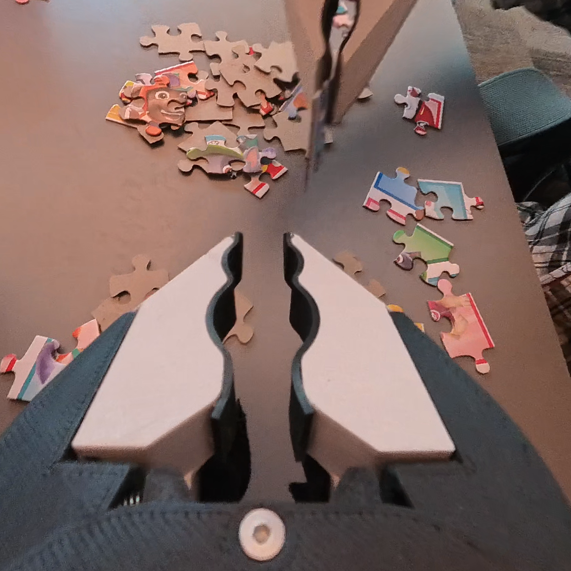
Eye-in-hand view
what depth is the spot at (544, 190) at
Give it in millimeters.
~573mm.
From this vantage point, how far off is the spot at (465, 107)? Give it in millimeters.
~331mm.
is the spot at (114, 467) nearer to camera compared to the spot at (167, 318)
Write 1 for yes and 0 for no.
1
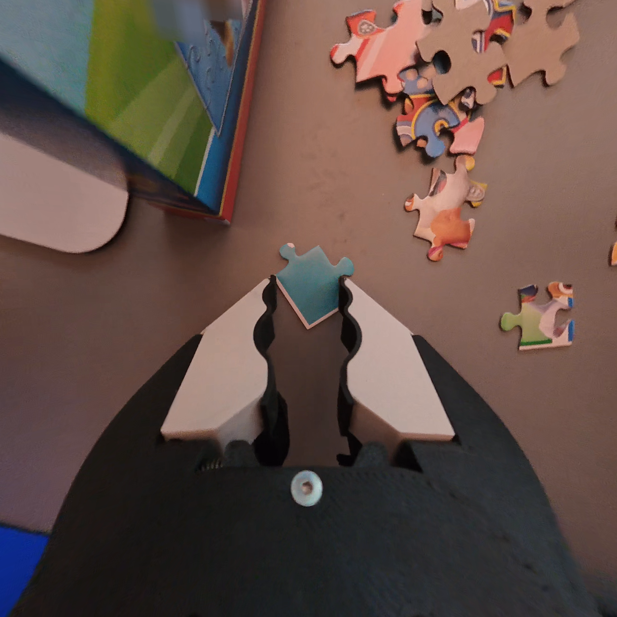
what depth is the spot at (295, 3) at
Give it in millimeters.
~134mm.
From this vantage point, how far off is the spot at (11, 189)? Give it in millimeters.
~141mm.
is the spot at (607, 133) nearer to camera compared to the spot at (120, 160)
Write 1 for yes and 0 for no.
0
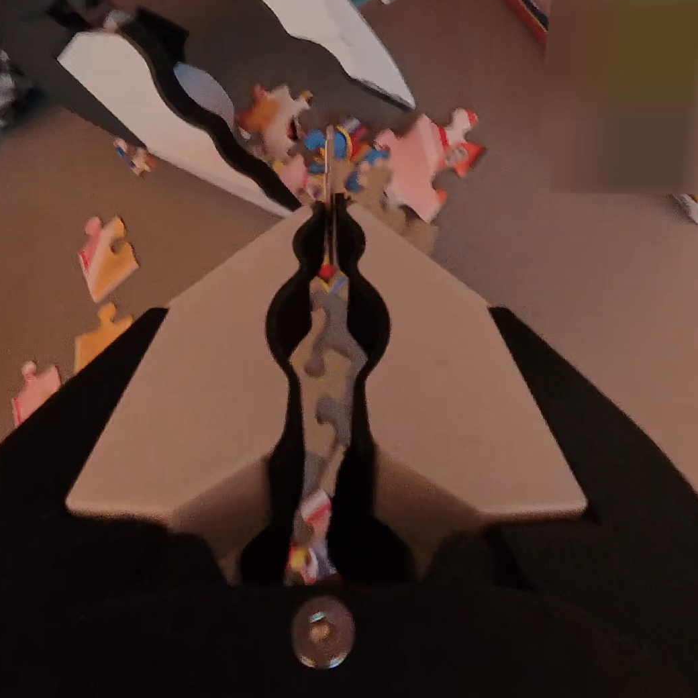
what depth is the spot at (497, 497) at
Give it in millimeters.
~70mm.
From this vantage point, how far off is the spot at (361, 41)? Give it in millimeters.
~164mm.
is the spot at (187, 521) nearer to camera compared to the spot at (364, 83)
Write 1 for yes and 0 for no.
1
